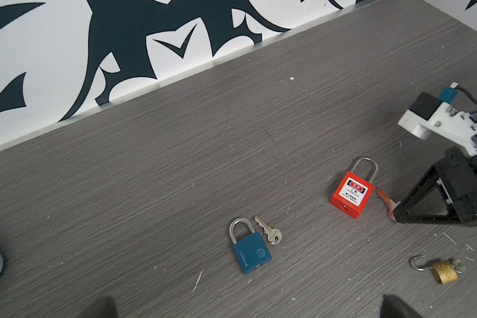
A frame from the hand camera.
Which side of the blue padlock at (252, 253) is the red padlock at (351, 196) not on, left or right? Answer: left
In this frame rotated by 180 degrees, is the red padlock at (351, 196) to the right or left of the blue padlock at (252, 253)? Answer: left
